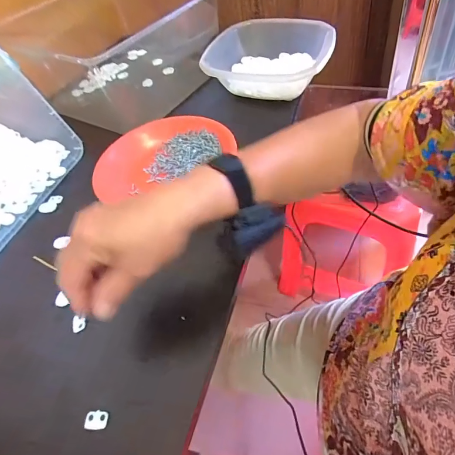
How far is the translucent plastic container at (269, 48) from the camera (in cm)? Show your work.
Endpoints: (200, 59), (330, 59)
Actual size ≈ 23.0 cm
Size in the image = 330 - 200 = 130 px
Focal length ≈ 330 px
Distance from the camera = focal length * actual size / size in the image = 330 * 23.0 / 130 = 58.4 cm
